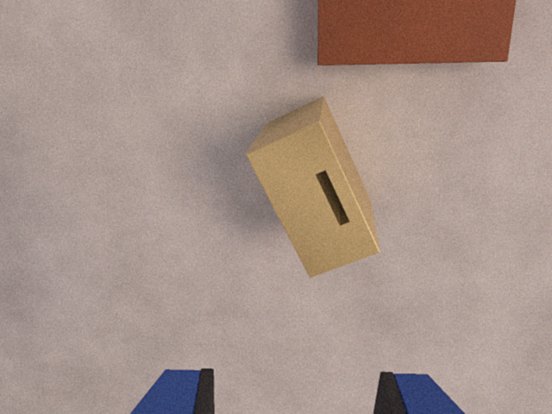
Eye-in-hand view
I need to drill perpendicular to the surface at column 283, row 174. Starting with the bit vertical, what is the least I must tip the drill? 0°
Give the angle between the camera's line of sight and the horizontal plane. 67°
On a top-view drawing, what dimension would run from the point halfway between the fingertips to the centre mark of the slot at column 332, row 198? 10 mm
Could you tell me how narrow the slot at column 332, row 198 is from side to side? 5 mm
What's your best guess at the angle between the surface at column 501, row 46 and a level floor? 0°
